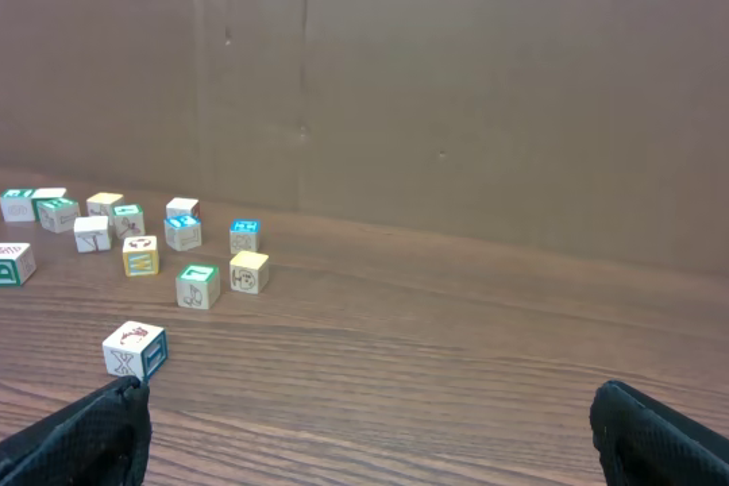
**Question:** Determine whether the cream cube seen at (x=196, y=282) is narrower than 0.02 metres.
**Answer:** No

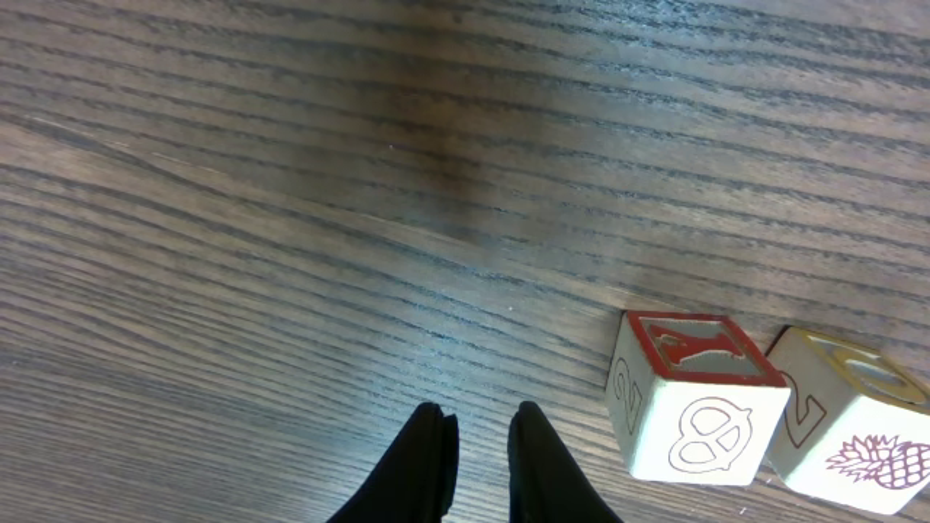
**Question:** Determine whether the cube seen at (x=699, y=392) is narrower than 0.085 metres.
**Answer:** Yes

